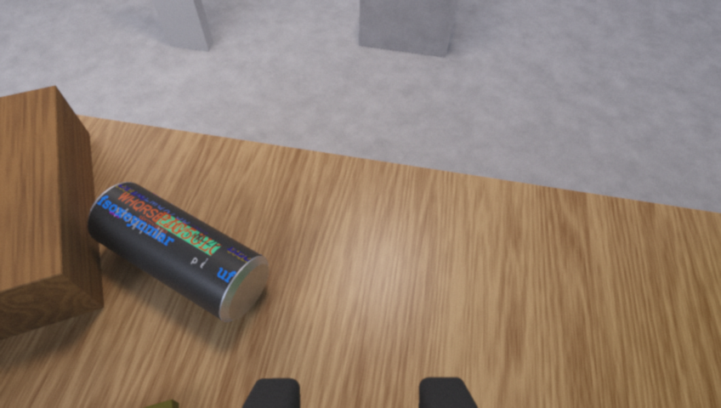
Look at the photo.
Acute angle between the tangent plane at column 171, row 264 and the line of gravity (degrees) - 51 deg
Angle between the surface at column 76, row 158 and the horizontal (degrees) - 90 deg
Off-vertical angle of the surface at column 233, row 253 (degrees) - 65 deg
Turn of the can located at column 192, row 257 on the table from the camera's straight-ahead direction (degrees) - 62 deg
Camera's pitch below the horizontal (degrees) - 57 deg
